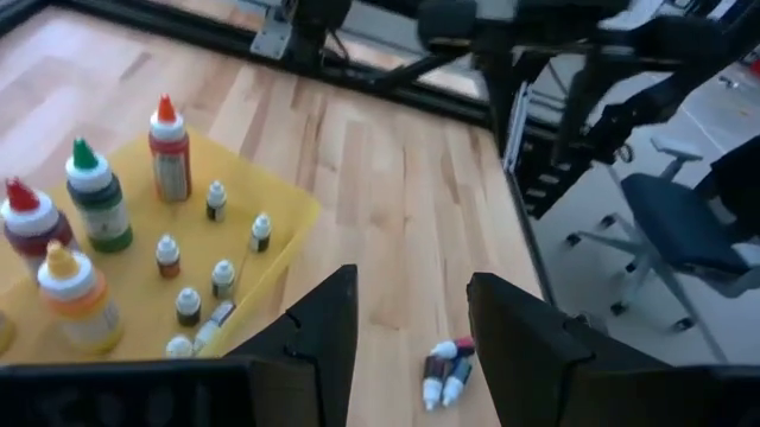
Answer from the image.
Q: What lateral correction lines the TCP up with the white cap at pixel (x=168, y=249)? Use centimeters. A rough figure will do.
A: left: 20 centimeters
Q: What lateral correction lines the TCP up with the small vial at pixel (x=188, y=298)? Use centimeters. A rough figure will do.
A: left: 17 centimeters
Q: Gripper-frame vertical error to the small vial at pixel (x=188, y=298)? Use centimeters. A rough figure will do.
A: down: 11 centimeters
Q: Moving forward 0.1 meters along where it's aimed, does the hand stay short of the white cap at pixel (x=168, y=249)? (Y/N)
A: Y
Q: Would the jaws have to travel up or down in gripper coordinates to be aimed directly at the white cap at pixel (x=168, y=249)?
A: down
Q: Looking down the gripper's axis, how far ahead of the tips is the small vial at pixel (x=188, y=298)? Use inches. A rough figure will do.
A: 7 inches
